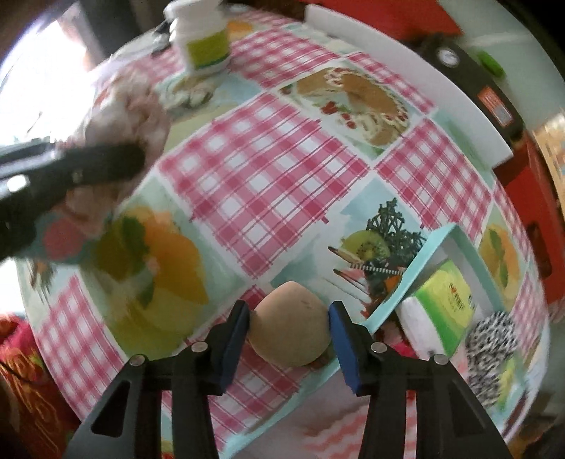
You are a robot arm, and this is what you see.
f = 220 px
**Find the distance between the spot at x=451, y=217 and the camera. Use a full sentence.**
From the lens, the spot at x=451, y=217 is about 154 mm away.

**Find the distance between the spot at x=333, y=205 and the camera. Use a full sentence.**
From the lens, the spot at x=333, y=205 is about 148 mm away.

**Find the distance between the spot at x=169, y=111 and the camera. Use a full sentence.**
From the lens, the spot at x=169, y=111 is about 158 mm away.

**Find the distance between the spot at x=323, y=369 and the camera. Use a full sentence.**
From the lens, the spot at x=323, y=369 is about 117 mm away.

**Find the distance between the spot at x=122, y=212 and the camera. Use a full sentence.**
From the lens, the spot at x=122, y=212 is about 137 mm away.

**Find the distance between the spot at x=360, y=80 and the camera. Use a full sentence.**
From the lens, the spot at x=360, y=80 is about 175 mm away.

